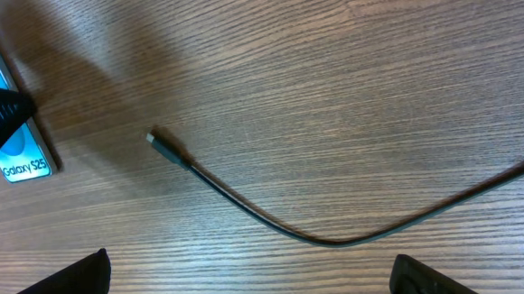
Q: I need to center on the phone. Shift left or right?
A: left
Q: Approach-axis distance from fingertips to the phone, please. A rough figure will do.
A: 0.17 m
